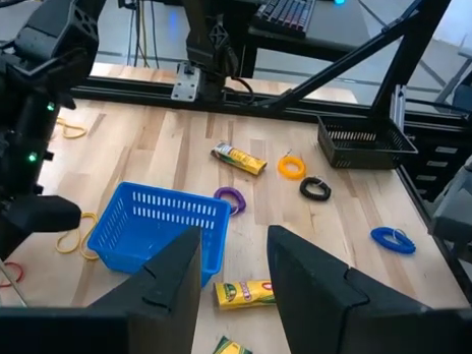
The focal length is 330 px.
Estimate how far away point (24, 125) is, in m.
0.315
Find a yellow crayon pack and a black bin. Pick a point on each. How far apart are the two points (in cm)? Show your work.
Yellow crayon pack: pixel (239, 294), depth ≈ 37.9 cm
Black bin: pixel (368, 134), depth ≈ 68.3 cm
Offset across the image ≈ 37.5 cm
Depth offset = 68.3 - 37.9 = 30.4 cm
Distance = √(offset across the image² + depth offset²) = √(37.5² + 30.4²) = 48.3 cm
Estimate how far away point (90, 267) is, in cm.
41.1
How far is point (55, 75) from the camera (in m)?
0.322
